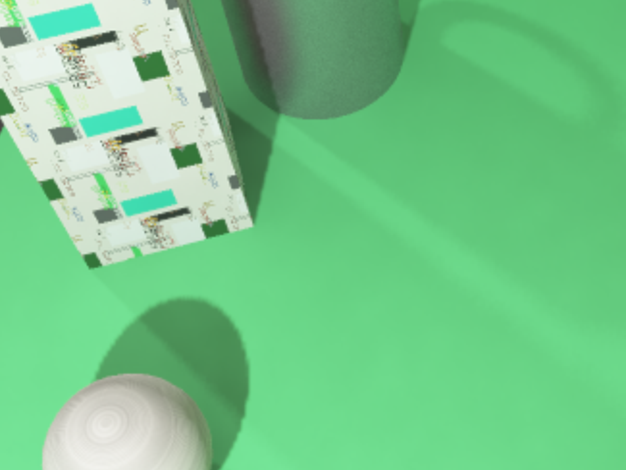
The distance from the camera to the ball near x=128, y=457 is 421 millimetres.
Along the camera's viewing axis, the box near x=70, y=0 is 402 millimetres out.
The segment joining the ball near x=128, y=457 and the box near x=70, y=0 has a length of 150 millimetres.
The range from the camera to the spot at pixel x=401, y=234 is 516 millimetres.
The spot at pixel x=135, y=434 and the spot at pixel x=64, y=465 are 26 millimetres apart.
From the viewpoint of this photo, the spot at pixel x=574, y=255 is 498 millimetres away.
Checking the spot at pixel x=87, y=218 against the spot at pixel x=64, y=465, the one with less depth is the spot at pixel x=64, y=465.
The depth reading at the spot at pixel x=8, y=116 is 441 millimetres.
